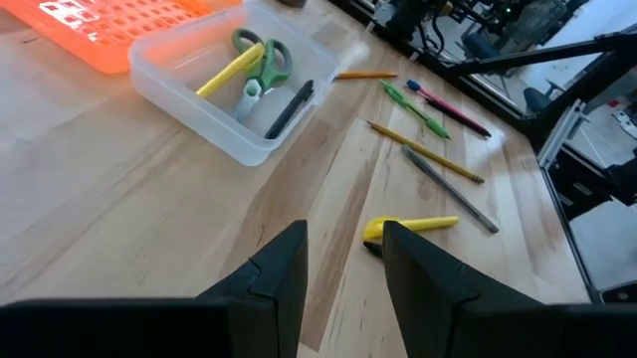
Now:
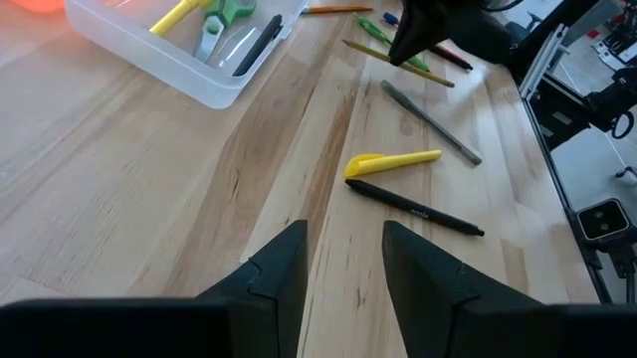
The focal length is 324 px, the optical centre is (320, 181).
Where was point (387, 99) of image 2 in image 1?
[407, 163]
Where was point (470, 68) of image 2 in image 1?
[488, 135]
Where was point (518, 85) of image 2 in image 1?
[536, 153]
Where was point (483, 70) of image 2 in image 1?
[501, 137]
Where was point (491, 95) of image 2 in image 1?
[508, 163]
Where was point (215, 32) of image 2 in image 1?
[253, 94]
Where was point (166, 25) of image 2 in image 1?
[212, 88]
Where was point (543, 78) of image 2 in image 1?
[562, 148]
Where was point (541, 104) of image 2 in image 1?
[560, 173]
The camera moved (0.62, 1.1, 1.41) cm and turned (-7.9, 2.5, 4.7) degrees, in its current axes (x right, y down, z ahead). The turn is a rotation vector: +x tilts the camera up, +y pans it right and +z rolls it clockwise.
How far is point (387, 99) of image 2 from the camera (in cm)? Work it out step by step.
In image 1: (407, 163)
Lens distortion: small
With the camera's turn undone = (407, 163) rotated by (7.9, -2.5, -4.7) degrees = (390, 111)
Disparity in y = 111 - 99 = 12 px
Pixels from centre = 111 - 181 = -70 px
Depth = (focal length * move down - pixels from centre * move ahead) / disparity = (324 * 1.1 - (-70) * 1.41) / 12 = (356.4 - (-98.7)) / 12 = 455.1 / 12 = 37.9 cm
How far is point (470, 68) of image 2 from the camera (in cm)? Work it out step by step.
In image 1: (488, 135)
Lens distortion: small
With the camera's turn undone = (488, 135) rotated by (7.9, -2.5, -4.7) degrees = (469, 76)
Disparity in y = 76 - 68 = 8 px, too small to triangulate
Estimated depth: about 56.4 cm
